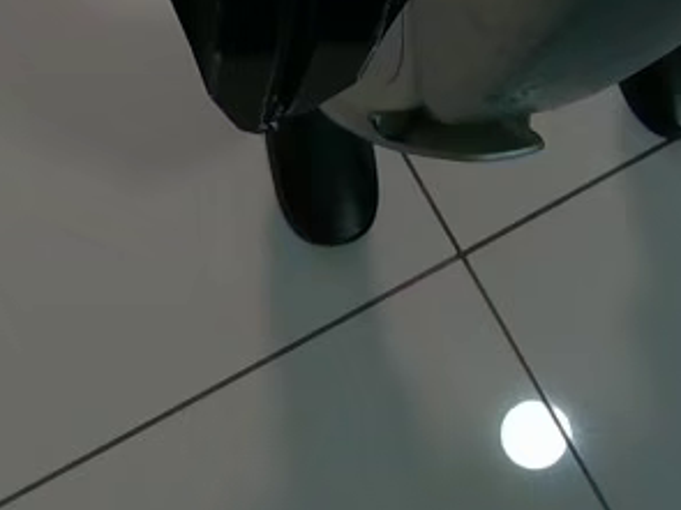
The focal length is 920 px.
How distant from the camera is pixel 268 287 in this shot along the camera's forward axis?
0.637m

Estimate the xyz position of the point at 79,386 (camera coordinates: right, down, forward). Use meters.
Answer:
(-0.179, 0.091, 0.614)

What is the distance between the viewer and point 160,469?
0.611 meters

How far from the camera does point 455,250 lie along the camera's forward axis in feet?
2.153

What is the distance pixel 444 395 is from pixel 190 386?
17.2cm

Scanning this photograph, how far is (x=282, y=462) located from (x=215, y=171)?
20.4 cm

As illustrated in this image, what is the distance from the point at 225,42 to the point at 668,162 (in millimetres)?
642

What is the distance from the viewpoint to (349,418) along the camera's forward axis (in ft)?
2.077

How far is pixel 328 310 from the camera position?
641 millimetres

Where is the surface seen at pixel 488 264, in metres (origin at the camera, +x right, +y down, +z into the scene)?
(0.099, 0.006, 0.657)

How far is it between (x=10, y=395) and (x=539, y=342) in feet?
1.190

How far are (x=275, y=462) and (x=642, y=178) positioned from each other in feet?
1.050

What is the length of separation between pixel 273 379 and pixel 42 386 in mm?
159

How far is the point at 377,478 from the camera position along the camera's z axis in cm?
63.3

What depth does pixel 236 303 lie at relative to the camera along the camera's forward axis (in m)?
0.633

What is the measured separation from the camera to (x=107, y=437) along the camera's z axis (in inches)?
24.11

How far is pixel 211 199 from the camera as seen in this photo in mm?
637

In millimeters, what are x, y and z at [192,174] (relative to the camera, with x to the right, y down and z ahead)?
(-104, -57, 637)
